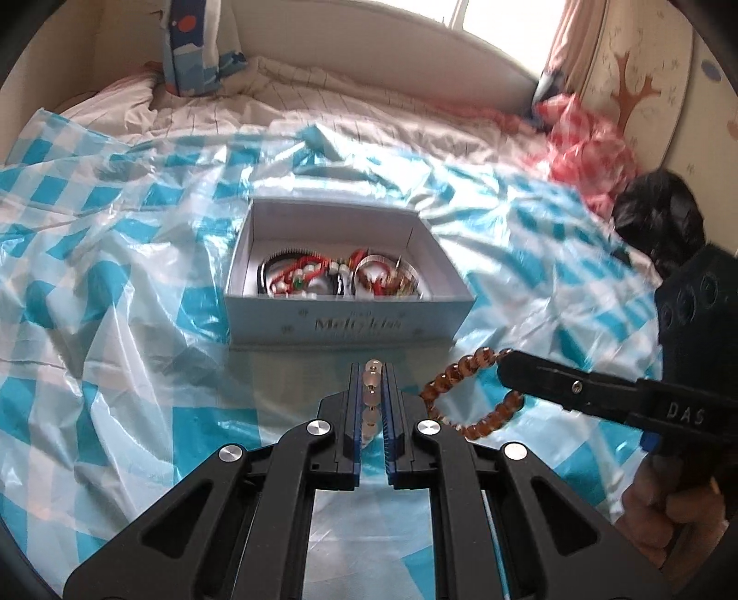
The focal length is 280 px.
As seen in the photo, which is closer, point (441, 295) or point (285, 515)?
point (285, 515)

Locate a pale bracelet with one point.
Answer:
(371,393)

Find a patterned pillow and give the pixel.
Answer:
(194, 46)

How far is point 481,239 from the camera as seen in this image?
1.082 feet

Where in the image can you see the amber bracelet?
(466,393)

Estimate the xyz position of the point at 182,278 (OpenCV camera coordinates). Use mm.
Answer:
(-157, -19, 206)

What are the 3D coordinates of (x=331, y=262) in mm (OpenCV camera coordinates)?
(-30, -32, 239)

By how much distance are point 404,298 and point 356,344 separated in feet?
0.165

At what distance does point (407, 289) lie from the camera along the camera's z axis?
0.815 ft

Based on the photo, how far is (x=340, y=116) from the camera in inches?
23.88

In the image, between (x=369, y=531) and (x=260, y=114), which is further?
(x=260, y=114)

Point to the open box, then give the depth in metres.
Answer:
(351, 323), 0.191 metres

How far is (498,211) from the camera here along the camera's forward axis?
1.242ft

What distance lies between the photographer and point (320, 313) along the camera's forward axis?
178mm

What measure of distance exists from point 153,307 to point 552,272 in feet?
1.411

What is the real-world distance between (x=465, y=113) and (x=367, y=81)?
423 mm

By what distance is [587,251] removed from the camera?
0.433 meters

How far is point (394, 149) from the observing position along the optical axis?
534mm

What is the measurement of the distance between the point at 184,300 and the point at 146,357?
0.060m

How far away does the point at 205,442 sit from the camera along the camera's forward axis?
132 mm

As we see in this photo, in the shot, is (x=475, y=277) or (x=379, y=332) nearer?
(x=379, y=332)
